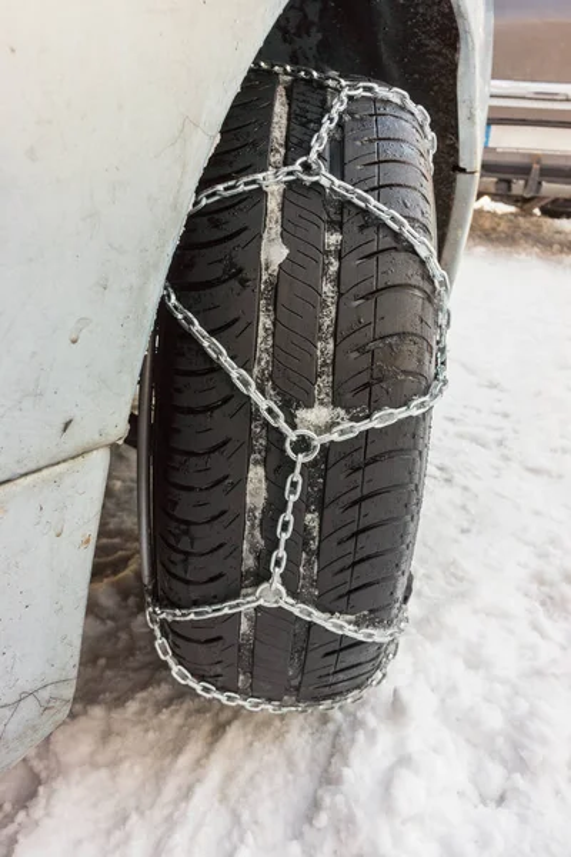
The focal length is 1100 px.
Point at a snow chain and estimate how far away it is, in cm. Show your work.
Location: (306, 439)
Opposite edges: (271, 707), (346, 84)
Apparent span = √((346 - 271)² + (707 - 84)²) = 627 px
True span ≈ 55.1 cm
Distance = focal length × true span / apparent span = 1100 × 55.1 / 627 = 96.7 cm
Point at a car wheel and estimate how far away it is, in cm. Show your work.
Location: (319, 372)
Opposite edges: (267, 697), (323, 89)
Apparent span = √((323 - 267)² + (697 - 89)²) = 611 px
True span ≈ 53.9 cm
Distance = focal length × true span / apparent span = 1100 × 53.9 / 611 = 97.0 cm
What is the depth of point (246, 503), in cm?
97.5
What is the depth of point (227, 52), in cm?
79.7
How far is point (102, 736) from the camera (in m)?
1.146
